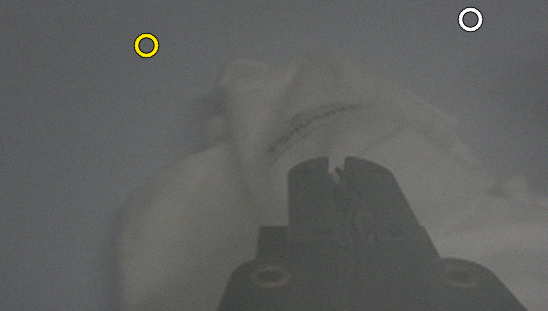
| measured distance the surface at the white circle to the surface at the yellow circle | 23 centimetres |
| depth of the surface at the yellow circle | 29 centimetres |
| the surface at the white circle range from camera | 36 centimetres |
